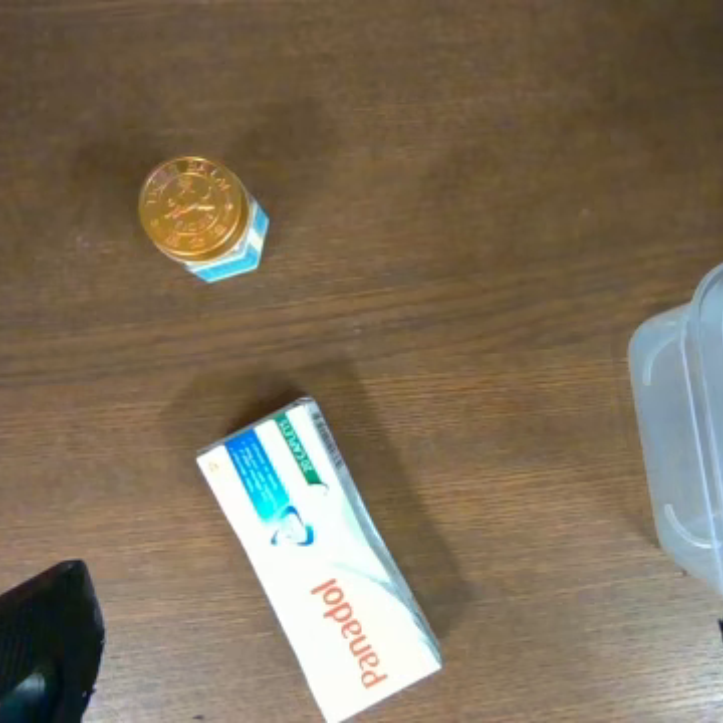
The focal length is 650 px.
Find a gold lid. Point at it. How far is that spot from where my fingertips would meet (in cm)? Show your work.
Where the fingertips would meet: at (413, 594), depth ≈ 9.5 cm
Gold lid: at (191, 207), depth ≈ 24.1 cm
Ahead = object depth - fingertip depth = 24.1 - 9.5 = 14.6 cm
Right of the fingertips ≈ -8.4 cm
Down from the fingertips ≈ -9.1 cm
Total distance = √(ahead² + right² + down²) = √(14.6² + (-8.4)² + (-9.1)²) = 19.1 cm
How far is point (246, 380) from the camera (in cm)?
28.9
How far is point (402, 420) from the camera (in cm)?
29.1
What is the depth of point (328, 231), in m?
0.295
